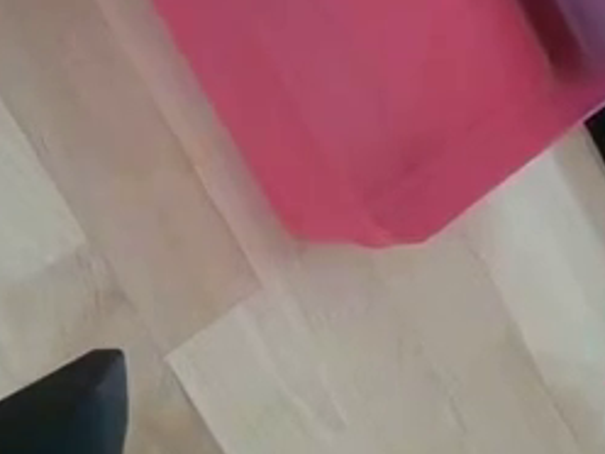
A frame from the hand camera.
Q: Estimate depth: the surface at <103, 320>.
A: around 27.3 cm
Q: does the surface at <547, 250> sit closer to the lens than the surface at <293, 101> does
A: nope
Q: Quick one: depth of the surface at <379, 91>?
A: around 34.1 cm
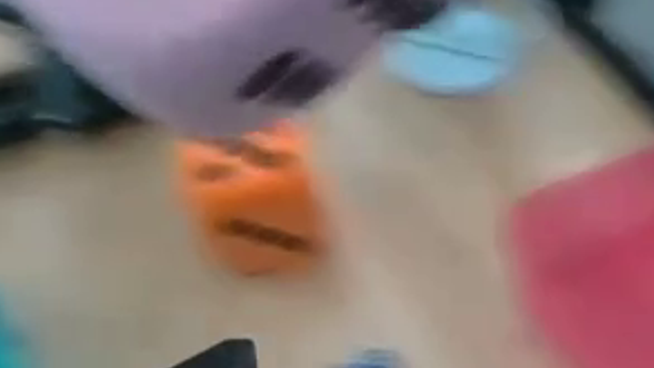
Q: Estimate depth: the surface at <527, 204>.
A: around 41.5 cm
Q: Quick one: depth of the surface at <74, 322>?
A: around 49.6 cm
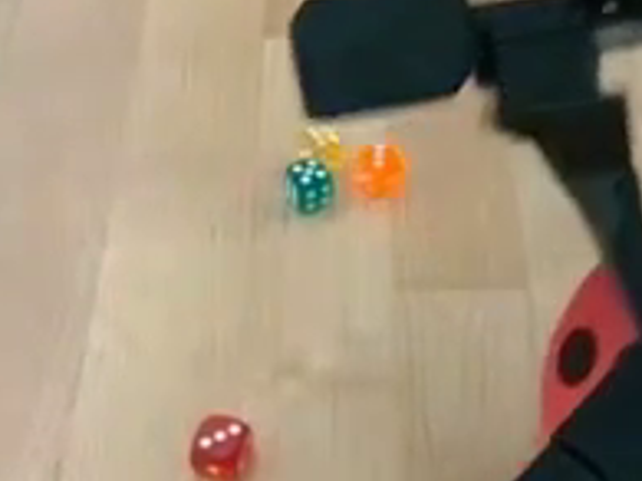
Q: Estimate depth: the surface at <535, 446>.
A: around 32.9 cm
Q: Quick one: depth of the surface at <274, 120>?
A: around 41.5 cm
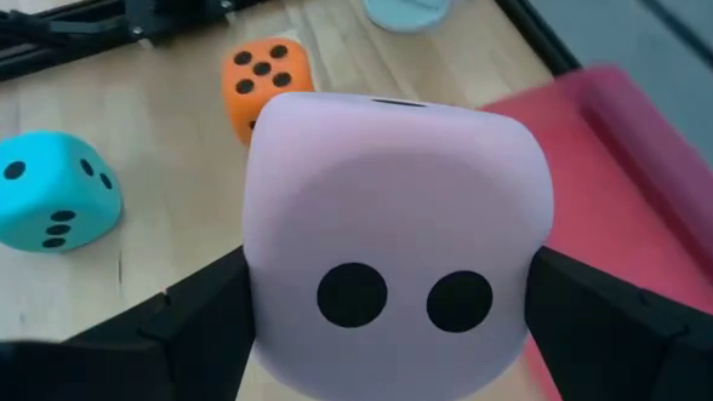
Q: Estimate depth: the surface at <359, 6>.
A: around 48.0 cm
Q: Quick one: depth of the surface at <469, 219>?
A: around 9.0 cm
